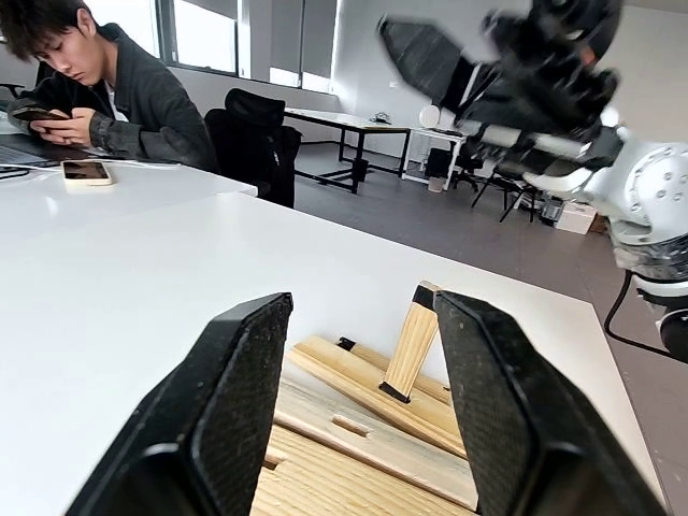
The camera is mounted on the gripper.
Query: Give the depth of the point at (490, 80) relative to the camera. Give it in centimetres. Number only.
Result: 18.7
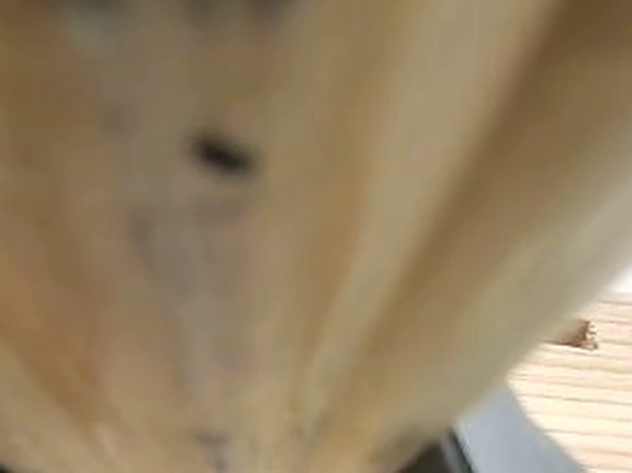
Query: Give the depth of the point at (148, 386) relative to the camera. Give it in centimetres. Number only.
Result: 5.2
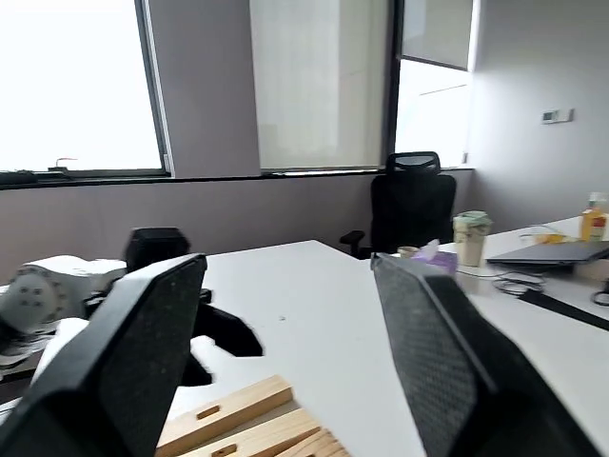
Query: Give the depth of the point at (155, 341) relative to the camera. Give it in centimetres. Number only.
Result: 7.0
